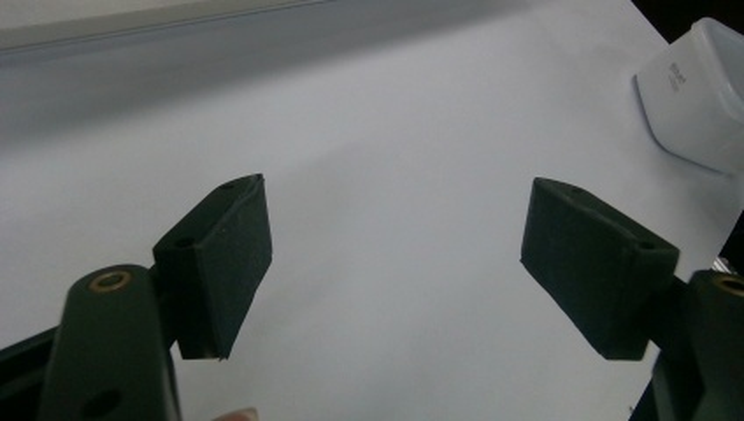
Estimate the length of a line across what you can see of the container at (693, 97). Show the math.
Actual span ≈ 11.2 cm
Edge pixels: (688, 32), (688, 160)
Apparent span = 160 - 32 = 128 px
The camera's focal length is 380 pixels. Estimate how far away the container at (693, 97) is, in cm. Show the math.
Distance = focal length * actual span / apparent span = 380 * 11.2 / 128 = 33.2 cm
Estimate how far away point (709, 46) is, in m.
0.313
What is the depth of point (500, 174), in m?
0.252
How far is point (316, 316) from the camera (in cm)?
16.8
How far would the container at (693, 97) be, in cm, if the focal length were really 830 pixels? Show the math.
Distance = focal length * actual span / apparent span = 830 * 11.2 / 128 = 72.6 cm
